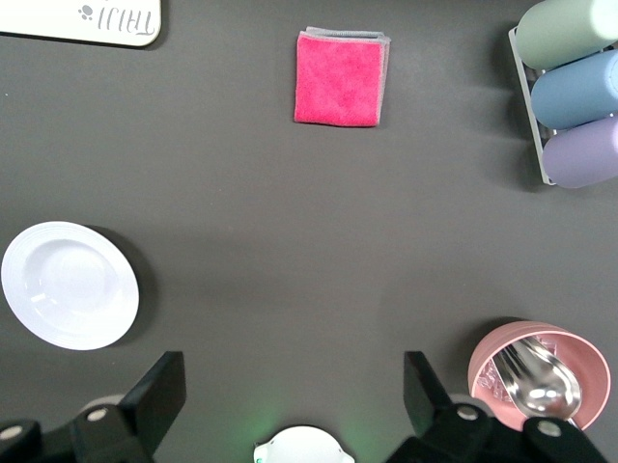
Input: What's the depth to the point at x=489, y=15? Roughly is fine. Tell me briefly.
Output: The depth at the point at x=489, y=15 is 496 mm.
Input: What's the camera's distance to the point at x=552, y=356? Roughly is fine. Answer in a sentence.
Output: The camera sees the point at x=552, y=356 at a depth of 556 mm.
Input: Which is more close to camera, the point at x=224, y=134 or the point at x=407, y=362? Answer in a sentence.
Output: Checking the point at x=224, y=134 against the point at x=407, y=362, the one with less depth is the point at x=407, y=362.
